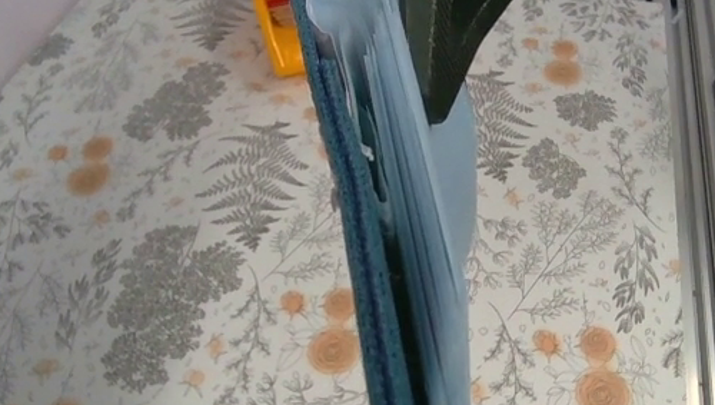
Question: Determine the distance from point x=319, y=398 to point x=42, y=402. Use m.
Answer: ~0.206 metres

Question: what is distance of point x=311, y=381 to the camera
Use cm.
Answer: ~46.1 centimetres

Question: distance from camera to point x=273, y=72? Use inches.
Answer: ~27.2 inches

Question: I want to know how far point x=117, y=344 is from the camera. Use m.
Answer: ~0.500 metres

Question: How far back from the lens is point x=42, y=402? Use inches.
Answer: ~18.7 inches

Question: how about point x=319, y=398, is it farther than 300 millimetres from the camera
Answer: yep

